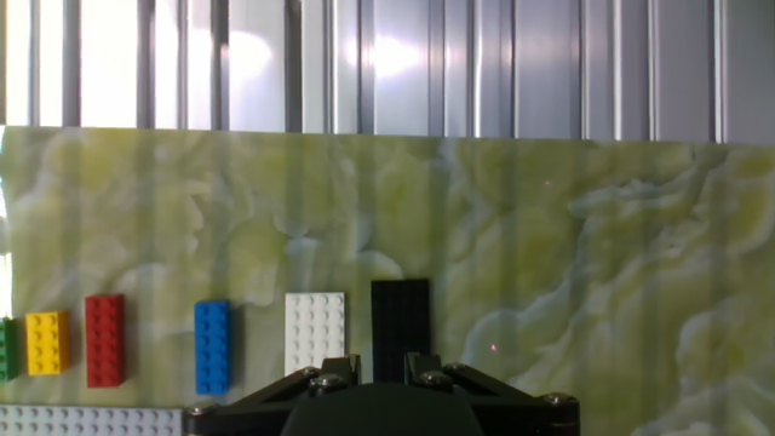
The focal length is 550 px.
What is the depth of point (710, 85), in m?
0.313
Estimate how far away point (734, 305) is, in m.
0.311
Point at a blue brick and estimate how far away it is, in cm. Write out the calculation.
Pixel: (211, 310)
Edge pixels: (213, 302), (213, 394)
Size in pixels = 394 - 302 = 92 px
True size ~ 4.9 cm
Depth = focal length * true size / size in pixels = 550 * 4.9 / 92 = 29.3 cm
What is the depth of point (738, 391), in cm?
31.0
